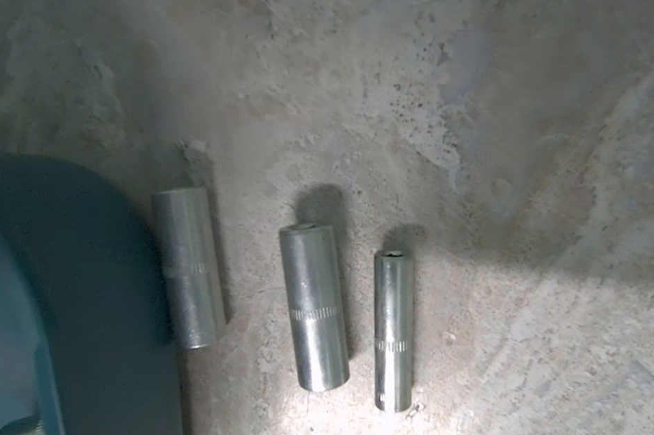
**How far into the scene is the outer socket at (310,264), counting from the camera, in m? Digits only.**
0.13

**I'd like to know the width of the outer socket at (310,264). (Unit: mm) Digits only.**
16

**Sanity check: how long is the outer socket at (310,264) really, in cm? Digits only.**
5

